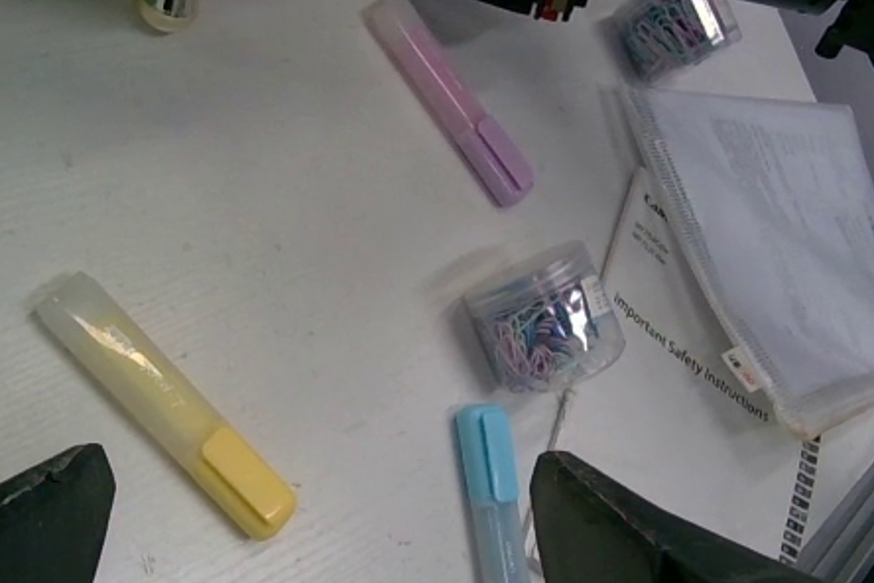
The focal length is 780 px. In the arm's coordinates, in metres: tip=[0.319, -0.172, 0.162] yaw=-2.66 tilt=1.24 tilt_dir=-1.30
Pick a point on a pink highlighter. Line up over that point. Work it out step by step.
Pink highlighter: at (406, 38)
Spot straight below the gripper: (109, 530)
Gap right in the picture: about 0.115 m
Gap up in the picture: about 0.243 m
Picture right, in the arm's axes = (cos(yaw), sin(yaw)) = (cos(-2.66), sin(-2.66)) = (-0.886, -0.463)
Picture up, in the arm's axes = (-sin(yaw), cos(yaw)) = (0.463, -0.886)
Move = gap right * picture right + gap up * picture up = 0.115 * (-0.886, -0.463) + 0.243 * (0.463, -0.886) = (0.011, -0.269) m
New position = tip + move = (0.319, -0.172) + (0.011, -0.269) = (0.330, -0.441) m
Distance to move = sqrt(0.011^2 + (-0.269)^2) = 0.269 m
Already lined up (within 0.02 m)? 0.269 >= 0.02, so no
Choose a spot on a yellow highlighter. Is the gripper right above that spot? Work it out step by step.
Yellow highlighter: at (77, 312)
Spot straight below the gripper: (109, 530)
Gap right in the picture: about -0.021 m
Gap up in the picture: about 0.073 m
Picture right, in the arm's axes = (cos(yaw), sin(yaw)) = (cos(-2.66), sin(-2.66)) = (-0.886, -0.463)
Picture up, in the arm's axes = (-sin(yaw), cos(yaw)) = (0.463, -0.886)
Move = gap right * picture right + gap up * picture up = -0.021 * (-0.886, -0.463) + 0.073 * (0.463, -0.886) = (0.052, -0.055) m
New position = tip + move = (0.319, -0.172) + (0.052, -0.055) = (0.371, -0.227) m
Distance to move = sqrt(0.052^2 + (-0.055)^2) = 0.076 m
Lined up (within 0.02 m)? 0.076 >= 0.02, so no
